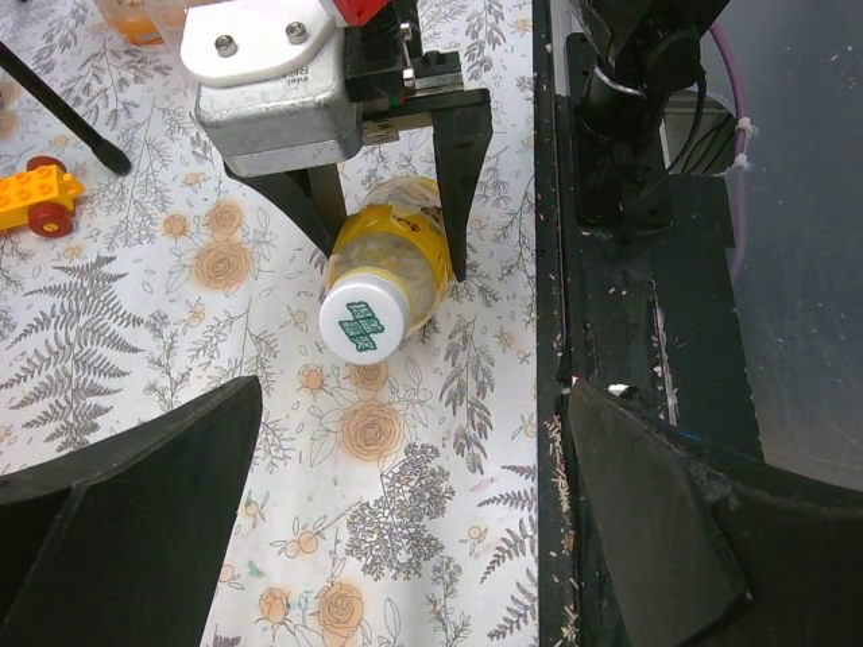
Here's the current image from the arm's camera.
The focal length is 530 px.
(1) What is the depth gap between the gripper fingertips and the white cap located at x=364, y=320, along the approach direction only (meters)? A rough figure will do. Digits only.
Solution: 0.03
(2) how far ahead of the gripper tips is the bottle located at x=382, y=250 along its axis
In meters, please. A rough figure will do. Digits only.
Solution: 0.08
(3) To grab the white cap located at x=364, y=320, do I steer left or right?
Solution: left
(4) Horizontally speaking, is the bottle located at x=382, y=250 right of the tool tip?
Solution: no
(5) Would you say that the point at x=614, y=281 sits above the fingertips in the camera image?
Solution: yes
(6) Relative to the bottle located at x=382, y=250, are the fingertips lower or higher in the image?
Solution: lower
